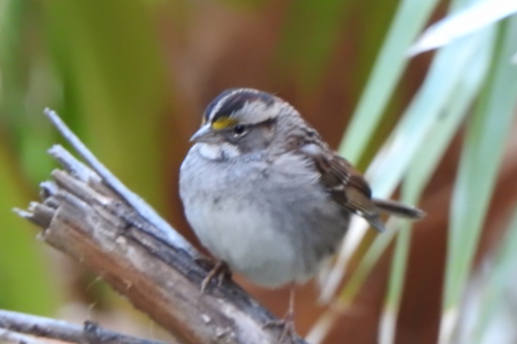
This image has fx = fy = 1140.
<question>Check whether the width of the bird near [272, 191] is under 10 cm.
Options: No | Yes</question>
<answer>Yes</answer>
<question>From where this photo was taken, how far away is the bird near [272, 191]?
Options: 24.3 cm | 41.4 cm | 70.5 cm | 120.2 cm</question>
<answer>41.4 cm</answer>
